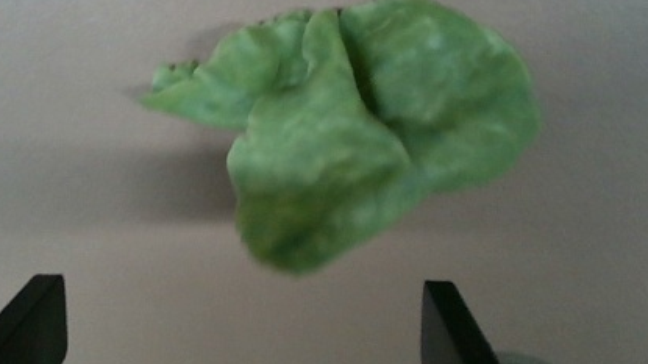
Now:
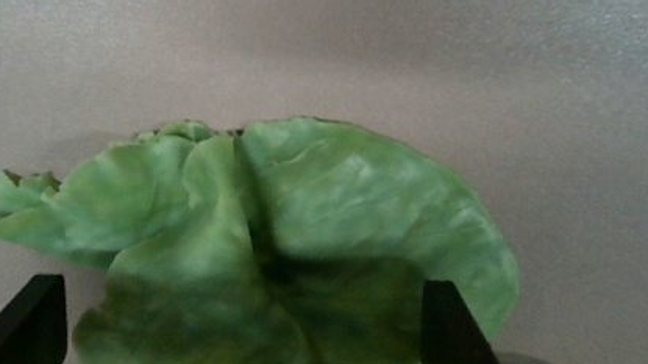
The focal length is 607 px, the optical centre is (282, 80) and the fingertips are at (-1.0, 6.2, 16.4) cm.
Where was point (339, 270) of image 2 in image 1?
[421, 104]
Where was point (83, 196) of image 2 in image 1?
[226, 67]
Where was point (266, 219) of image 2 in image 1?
[364, 74]
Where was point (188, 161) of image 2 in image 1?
[305, 34]
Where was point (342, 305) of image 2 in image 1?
[427, 128]
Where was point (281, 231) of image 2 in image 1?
[376, 80]
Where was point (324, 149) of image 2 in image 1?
[403, 15]
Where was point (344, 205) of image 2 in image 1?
[422, 53]
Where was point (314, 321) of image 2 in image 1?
[405, 136]
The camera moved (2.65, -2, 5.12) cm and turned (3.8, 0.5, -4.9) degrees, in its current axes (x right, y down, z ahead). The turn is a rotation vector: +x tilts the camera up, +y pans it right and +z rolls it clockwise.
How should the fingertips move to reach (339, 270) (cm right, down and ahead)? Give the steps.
In image 1: (421, 104)
Lens distortion: small
Without the rotation = (421, 104) rotated by (-3.8, -0.5, 4.9) degrees = (412, 156)
Disparity in y = 156 - 270 = -114 px
Pixels from centre = 156 - 80 = 76 px
Depth = (focal length · move down - pixels from centre · move ahead) / disparity = (607 · (-2) - 76 · 5.12) / (-114) = (-1214 - 389.12) / (-114) = -1603.12 / (-114) = 14.1 cm
Right of the camera = (x - centre x) · depth / focal length = (339 - 282) · 14.1 / 607 = 1.3 cm
Down from the camera = (y - centre y) · depth / focal length = (270 - 80) · 14.1 / 607 = 4.4 cm
Offset = (right, down, depth) - fingertips = (1.3, 4.4, 14.1) - (-1.0, 6.2, 16.4) = (2.3, -1.8, -2.3) cm
Between the fingers? no
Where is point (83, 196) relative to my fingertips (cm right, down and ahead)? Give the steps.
In image 1: (226, 67)
Lens distortion: small
Without the rotation = (226, 67) rotated by (-3.8, -0.5, 4.9) degrees = (220, 102)
Disparity in x = 220 - 83 = 137 px
Pixels from centre = 220 - 282 = -62 px
Depth = (focal length · move right - pixels from centre · move ahead) / disparity = (607 · 2.65 - (-62) · 5.12) / 137 = (1608.55 - (-317.44)) / 137 = 1925.99 / 137 = 14.1 cm
Right of the camera = (x - centre x) · depth / focal length = (83 - 282) · 14.1 / 607 = -4.6 cm
Down from the camera = (y - centre y) · depth / focal length = (196 - 80) · 14.1 / 607 = 2.7 cm
Offset = (right, down, depth) - fingertips = (-4.6, 2.7, 14.1) - (-1.0, 6.2, 16.4) = (-3.6, -3.5, -2.3) cm
Between the fingers? no
